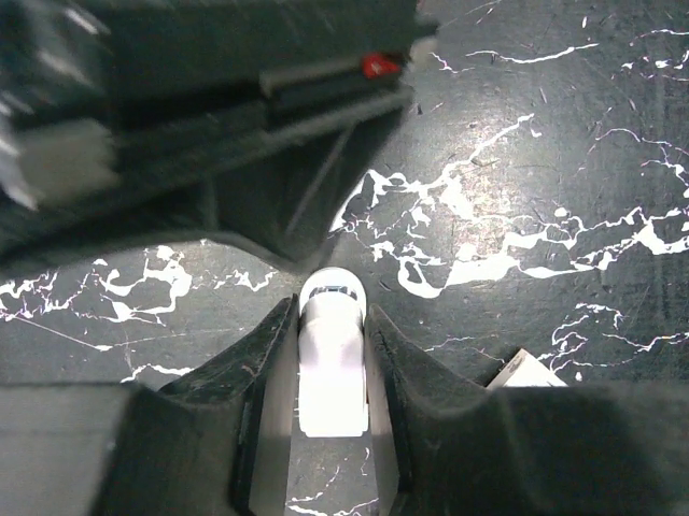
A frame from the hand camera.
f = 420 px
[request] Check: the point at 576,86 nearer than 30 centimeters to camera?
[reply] yes
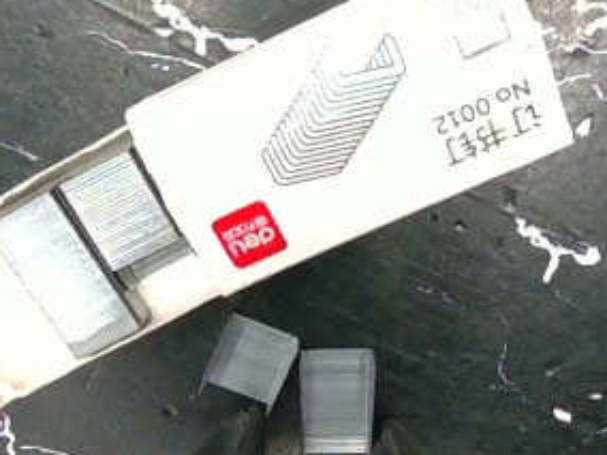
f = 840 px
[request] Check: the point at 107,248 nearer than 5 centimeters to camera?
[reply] no
